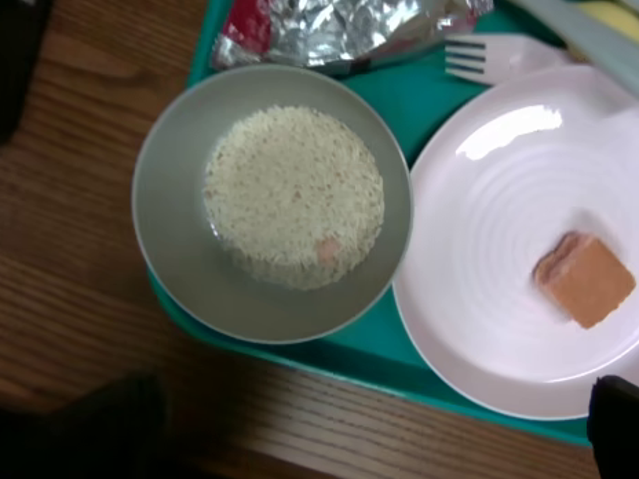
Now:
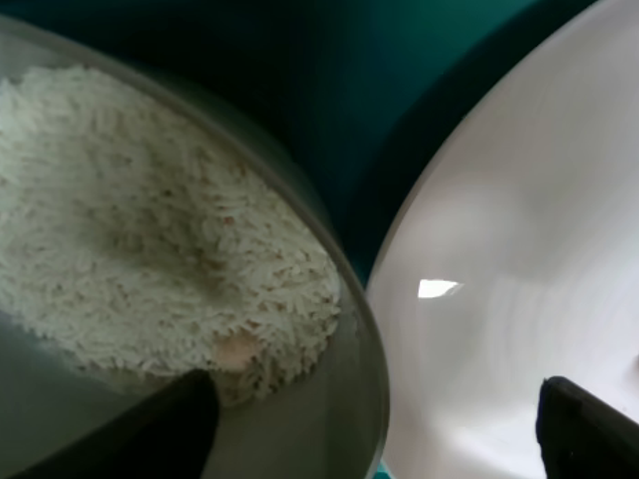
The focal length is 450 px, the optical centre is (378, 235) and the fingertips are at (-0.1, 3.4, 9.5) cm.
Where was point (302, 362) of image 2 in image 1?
[360, 256]
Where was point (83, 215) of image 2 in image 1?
[274, 168]
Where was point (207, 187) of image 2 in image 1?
[333, 157]
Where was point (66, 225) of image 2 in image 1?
[265, 173]
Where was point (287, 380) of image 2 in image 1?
[351, 270]
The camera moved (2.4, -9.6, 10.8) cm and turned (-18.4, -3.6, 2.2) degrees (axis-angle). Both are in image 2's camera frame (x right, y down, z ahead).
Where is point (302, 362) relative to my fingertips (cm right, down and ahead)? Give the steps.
Match in image 1: (360, 256)
Lens distortion: small
Corrected for the turn = (360, 256) rotated by (18.4, 3.6, -2.2) degrees = (386, 108)
Disparity in y = 108 − 362 = -254 px
Pixels from centre = 108 − 235 = -127 px
Depth = (focal length × move down − pixels from centre × move ahead) / disparity = (450 × (-9.6) − (-127) × 10.8) / (-254) = (-4320 − (-1371.6)) / (-254) = -2948.4 / (-254) = 11.6 cm
Right of the camera = (x − centre x) × depth / focal length = (302 − 378) × 11.6 / 450 = -2.0 cm
Down from the camera = (y − centre y) × depth / focal length = (362 − 235) × 11.6 / 450 = 3.3 cm
From the fingertips = (right, down, depth) − fingertips = (-2.0, 3.3, 11.6) − (-0.1, 3.4, 9.5) = (-1.9, -0.1, 2.1) cm
Would closing now pinch that exact spot? no
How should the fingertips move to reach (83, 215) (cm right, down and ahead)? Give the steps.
Match in image 1: (274, 168)
Lens distortion: small
Corrected for the turn = (274, 168) rotated by (18.4, 3.6, -2.2) degrees = (289, 13)
Disparity in x = 289 − 83 = 206 px
Pixels from centre = 289 − 378 = -89 px
Depth = (focal length × move right − pixels from centre × move ahead) / disparity = (450 × 2.4 − (-89) × 10.8) / 206 = (1080 − (-961.2)) / 206 = 2041.2 / 206 = 9.9 cm
Right of the camera = (x − centre x) × depth / focal length = (83 − 378) × 9.9 / 450 = -6.5 cm
Down from the camera = (y − centre y) × depth / focal length = (215 − 235) × 9.9 / 450 = -0.4 cm
From the fingertips = (right, down, depth) − fingertips = (-6.5, -0.4, 9.9) − (-0.1, 3.4, 9.5) = (-6.4, -3.8, 0.4) cm
Would closing now pinch that exact spot? no
